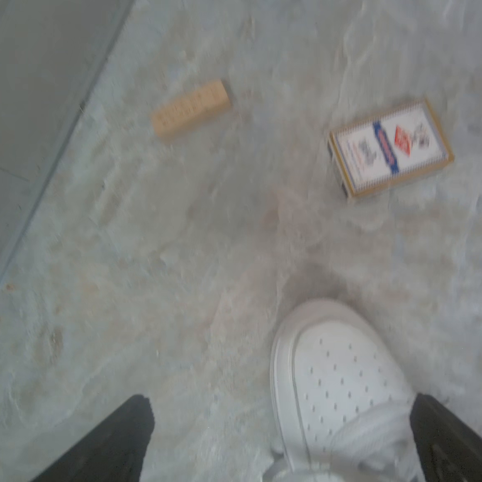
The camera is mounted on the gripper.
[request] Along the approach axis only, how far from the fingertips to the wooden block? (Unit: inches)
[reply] 8.9in.
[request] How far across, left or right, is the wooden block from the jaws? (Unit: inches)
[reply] 2.7in left.
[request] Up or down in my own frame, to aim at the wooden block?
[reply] Up.
